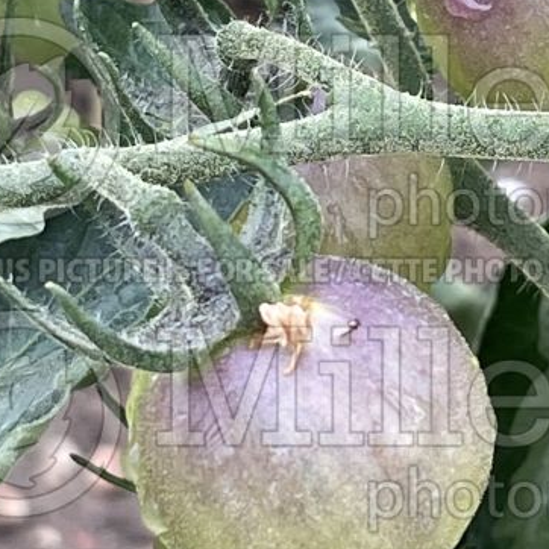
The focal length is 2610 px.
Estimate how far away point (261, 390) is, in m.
0.25
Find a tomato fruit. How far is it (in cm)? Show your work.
Location: (319, 449)
Edge pixels: (167, 546), (470, 352)
Size in the image = sqrt((470 - 167)^2 + (546 - 352)^2) = 360 px
Real size ≈ 3.5 cm
Depth = focal length * real size / size in the image = 2610 * 3.5 / 360 = 25.4 cm
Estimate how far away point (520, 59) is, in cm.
27.3
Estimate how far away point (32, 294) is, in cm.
27.5
